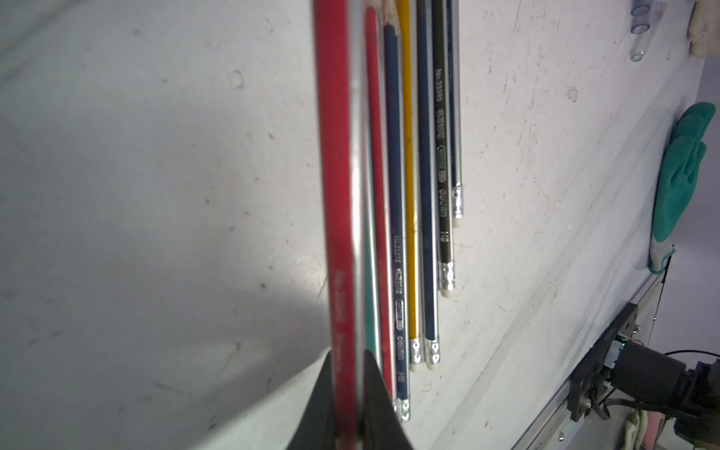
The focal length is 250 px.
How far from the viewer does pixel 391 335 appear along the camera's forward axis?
0.376ft

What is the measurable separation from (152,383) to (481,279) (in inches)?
6.32

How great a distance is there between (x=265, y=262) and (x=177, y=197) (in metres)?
0.03

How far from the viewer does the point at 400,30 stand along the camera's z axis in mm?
91

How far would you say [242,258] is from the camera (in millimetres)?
81

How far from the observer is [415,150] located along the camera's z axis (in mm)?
103

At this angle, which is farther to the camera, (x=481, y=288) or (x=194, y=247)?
(x=481, y=288)

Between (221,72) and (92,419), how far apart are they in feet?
0.31

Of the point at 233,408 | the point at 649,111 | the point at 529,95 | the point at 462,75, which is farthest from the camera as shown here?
the point at 649,111

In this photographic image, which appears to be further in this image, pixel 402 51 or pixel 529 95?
pixel 529 95

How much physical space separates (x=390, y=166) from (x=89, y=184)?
87 millimetres

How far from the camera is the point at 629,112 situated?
0.24m

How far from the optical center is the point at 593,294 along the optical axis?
11.14 inches

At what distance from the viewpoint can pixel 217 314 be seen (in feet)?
0.26

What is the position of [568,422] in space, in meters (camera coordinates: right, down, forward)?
(0.271, 0.237, 0.319)

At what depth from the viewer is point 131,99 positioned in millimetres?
61

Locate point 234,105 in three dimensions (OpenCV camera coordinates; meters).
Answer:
(-0.034, -0.031, 0.072)
